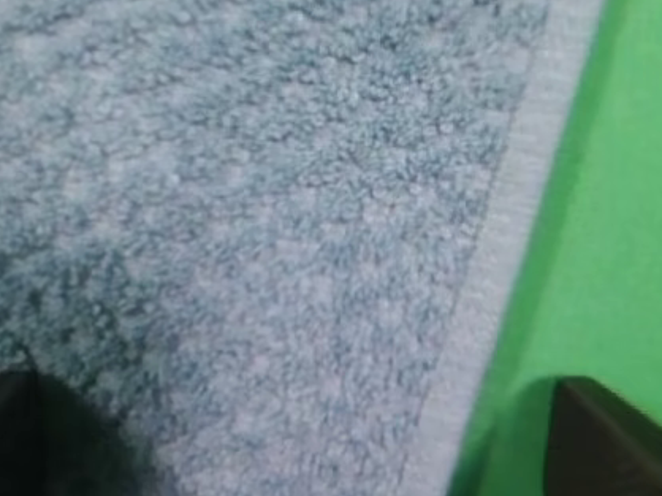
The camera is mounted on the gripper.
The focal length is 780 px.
Prompt: Where along the depth axis is point [529, 278], counting from the camera? Use a full sentence.
Response: The camera is separated from point [529, 278] by 12 cm.

Prompt: What's the camera's distance to the edging seen at [517, 208]? Use a full sentence. Don't guess: give "unknown" if it isn't shown.
Response: The range from the camera to the edging seen at [517, 208] is 12 cm.

Prompt: Tell me the distance from the viewpoint to point [504, 270]. Use a full sentence.
Response: Point [504, 270] has a depth from the camera of 12 cm.

